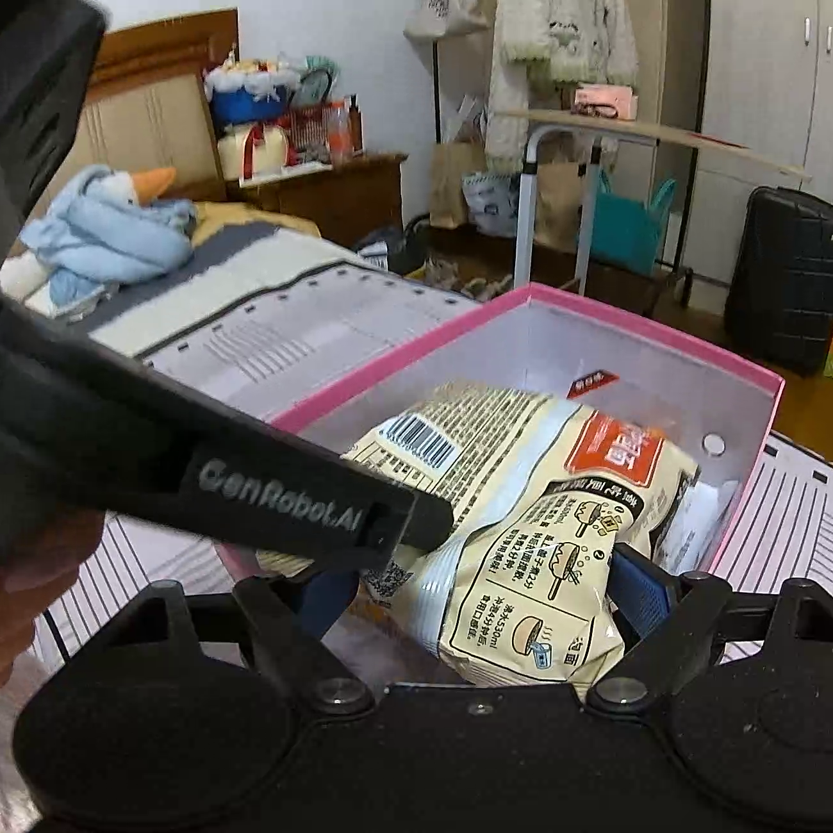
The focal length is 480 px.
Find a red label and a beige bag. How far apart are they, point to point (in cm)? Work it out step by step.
Red label: at (623, 449), depth ≈ 18.5 cm
Beige bag: at (455, 160), depth ≈ 149.4 cm
Difference across the image ≈ 103.1 cm
Depth difference = 149.4 − 18.5 = 130.9 cm
Straight-line distance = √(difference across the image² + depth difference²) = √(103.1² + 130.9²) = 166.6 cm
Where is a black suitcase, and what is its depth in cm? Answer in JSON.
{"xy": [801, 247], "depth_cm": 103.5}
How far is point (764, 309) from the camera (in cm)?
121.7
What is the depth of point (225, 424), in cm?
6.1
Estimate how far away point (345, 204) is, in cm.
108.1
